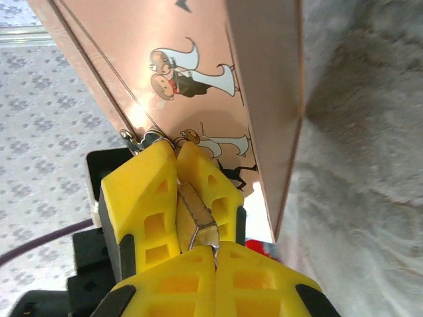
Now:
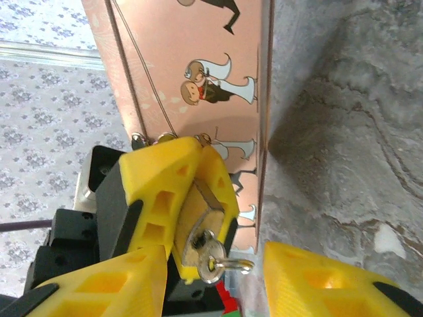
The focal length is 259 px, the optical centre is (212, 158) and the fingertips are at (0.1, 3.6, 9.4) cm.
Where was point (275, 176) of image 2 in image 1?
[310, 143]
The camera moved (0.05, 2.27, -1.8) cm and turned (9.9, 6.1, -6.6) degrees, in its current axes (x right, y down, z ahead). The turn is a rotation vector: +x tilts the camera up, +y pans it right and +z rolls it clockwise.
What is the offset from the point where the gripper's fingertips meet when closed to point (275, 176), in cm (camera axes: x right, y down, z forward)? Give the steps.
In image 1: (310, 143)
Lens distortion: small
With the camera's turn undone = (310, 143) rotated by (-9.9, -6.1, 6.6) degrees = (279, 197)
Disparity in y = 197 - 176 = 21 px
Pixels from centre = 197 - 158 = 39 px
Depth = (focal length · move down - pixels from centre · move ahead) / disparity = (259 · 2.27 - 39 · (-1.8)) / 21 = (587.93 - (-70.2)) / 21 = 658.13 / 21 = 31.3 cm
Right of the camera = (x - centre x) · depth / focal length = (275 - 212) · 31.3 / 259 = 7.6 cm
Down from the camera = (y - centre y) · depth / focal length = (176 - 158) · 31.3 / 259 = 2.2 cm
From the fingertips = (right, down, depth) - fingertips = (7.6, 2.2, 31.3) - (0.1, 3.6, 9.4) = (7.5, -1.4, 21.9) cm
If I closed now, would that point be between the fingertips? no
